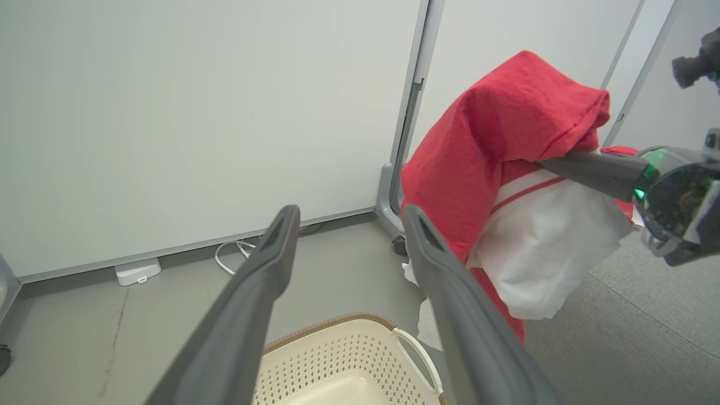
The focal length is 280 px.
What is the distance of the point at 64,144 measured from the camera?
479 mm

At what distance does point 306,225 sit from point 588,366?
76.1 cm

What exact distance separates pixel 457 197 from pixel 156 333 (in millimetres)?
685

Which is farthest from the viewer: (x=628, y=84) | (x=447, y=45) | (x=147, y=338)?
(x=628, y=84)

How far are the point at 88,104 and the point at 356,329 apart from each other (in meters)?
0.63

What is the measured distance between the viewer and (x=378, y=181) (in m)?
0.91

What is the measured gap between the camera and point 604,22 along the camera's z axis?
102.2 centimetres

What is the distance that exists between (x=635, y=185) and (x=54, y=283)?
3.390 ft

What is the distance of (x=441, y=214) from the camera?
19.8 centimetres

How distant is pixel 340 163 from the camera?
2.623 ft

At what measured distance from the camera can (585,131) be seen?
13.9cm

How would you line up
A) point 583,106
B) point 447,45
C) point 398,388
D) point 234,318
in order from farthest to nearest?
point 447,45, point 398,388, point 583,106, point 234,318

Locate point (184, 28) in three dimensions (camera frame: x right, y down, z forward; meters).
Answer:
(-0.320, -0.302, 0.488)

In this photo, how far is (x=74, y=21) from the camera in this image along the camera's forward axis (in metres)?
0.41

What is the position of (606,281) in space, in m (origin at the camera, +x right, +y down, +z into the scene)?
(0.334, 0.119, 0.360)

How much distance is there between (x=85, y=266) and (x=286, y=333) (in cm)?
48.0

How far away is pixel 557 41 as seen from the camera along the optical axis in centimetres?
95.7

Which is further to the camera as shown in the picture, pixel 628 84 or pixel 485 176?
pixel 628 84

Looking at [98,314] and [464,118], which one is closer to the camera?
[464,118]

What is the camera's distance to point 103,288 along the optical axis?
0.63 metres

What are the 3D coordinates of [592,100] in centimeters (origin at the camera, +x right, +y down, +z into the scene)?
(12.2, -4.9, 14.0)

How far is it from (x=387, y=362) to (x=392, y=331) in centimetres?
7.4

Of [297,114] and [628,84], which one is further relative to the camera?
[628,84]
